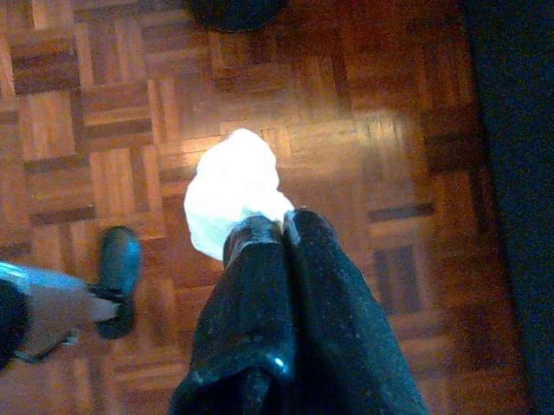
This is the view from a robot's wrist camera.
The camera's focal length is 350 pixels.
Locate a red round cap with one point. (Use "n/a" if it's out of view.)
n/a
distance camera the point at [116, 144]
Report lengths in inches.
About 26.4 inches from the camera.
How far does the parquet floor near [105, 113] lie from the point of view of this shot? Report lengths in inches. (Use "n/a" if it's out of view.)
It's roughly 26.5 inches from the lens.
